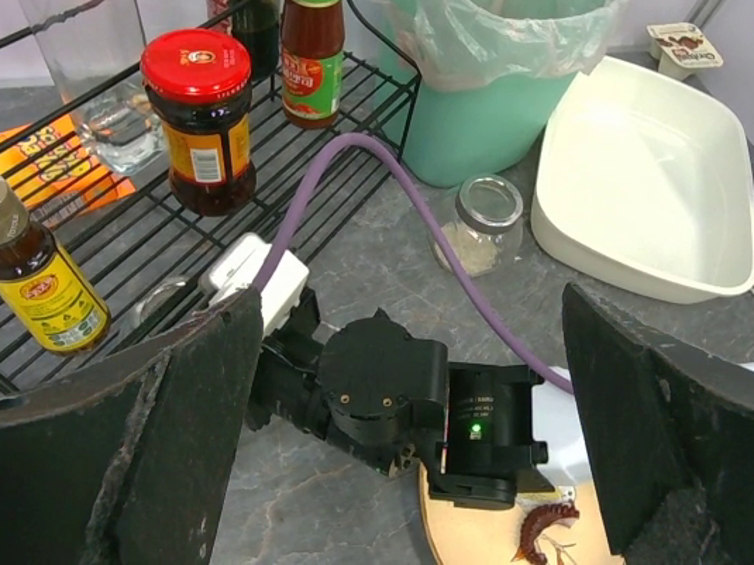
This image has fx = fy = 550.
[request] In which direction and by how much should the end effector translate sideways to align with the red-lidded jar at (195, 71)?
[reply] Left by 5.4 inches.
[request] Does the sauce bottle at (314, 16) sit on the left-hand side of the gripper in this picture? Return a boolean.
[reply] True
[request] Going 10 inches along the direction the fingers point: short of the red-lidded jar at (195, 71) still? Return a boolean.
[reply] False
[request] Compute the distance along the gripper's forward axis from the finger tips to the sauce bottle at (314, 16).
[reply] 12.5 inches.
